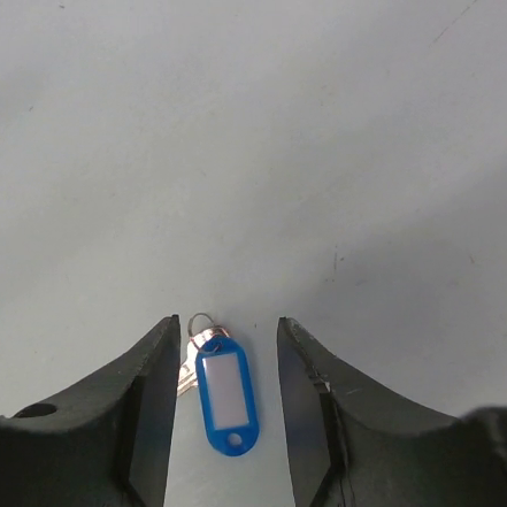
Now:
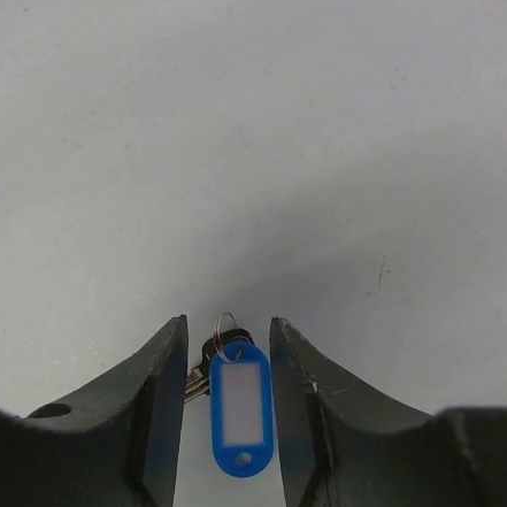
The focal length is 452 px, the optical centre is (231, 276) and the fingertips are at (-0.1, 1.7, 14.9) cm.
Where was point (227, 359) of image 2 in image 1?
[205, 351]
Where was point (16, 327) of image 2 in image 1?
[44, 348]
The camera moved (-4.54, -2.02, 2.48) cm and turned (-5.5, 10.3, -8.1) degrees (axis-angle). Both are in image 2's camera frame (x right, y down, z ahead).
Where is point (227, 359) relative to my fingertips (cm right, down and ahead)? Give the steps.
Same point in image 1: (205, 351)
Lens distortion: small
Corrected for the turn = (205, 351) rotated by (5.5, -10.3, 8.1) degrees = (115, 298)
Disparity in x = 115 − 227 = -112 px
Pixels from centre = 115 − 231 = -116 px
Depth = (focal length × move right − pixels from centre × move ahead) ÷ disparity = (452 × (-4.54) − (-116) × 2.48) ÷ (-112) = (-2052.08 − (-287.68)) ÷ (-112) = -1764.4 ÷ (-112) = 15.8 cm
Right of the camera = (x − centre x) × depth ÷ focal length = (227 − 231) × 15.8 ÷ 452 = -0.1 cm
Down from the camera = (y − centre y) × depth ÷ focal length = (359 − 276) × 15.8 ÷ 452 = 2.9 cm
From the fingertips = (right, down, depth) − fingertips = (-0.1, 2.9, 15.8) − (-0.1, 1.7, 14.9) = (0.0, 1.2, 0.9) cm
Between the fingers? maybe
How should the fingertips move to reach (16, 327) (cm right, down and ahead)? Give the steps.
Same point in image 1: (44, 348)
Lens distortion: small
Corrected for the turn = (44, 348) rotated by (5.5, -10.3, 8.1) degrees = (-64, 274)
Disparity in x = -64 − 16 = -80 px
Pixels from centre = -64 − 231 = -295 px
Depth = (focal length × move right − pixels from centre × move ahead) ÷ disparity = (452 × (-4.54) − (-295) × 2.48) ÷ (-80) = (-2052.08 − (-731.6)) ÷ (-80) = -1320.48 ÷ (-80) = 16.5 cm
Right of the camera = (x − centre x) × depth ÷ focal length = (16 − 231) × 16.5 ÷ 452 = -7.8 cm
Down from the camera = (y − centre y) × depth ÷ focal length = (327 − 276) × 16.5 ÷ 452 = 1.9 cm
From the fingertips = (right, down, depth) − fingertips = (-7.8, 1.9, 16.5) − (-0.1, 1.7, 14.9) = (-7.7, 0.2, 1.6) cm
Between the fingers? no
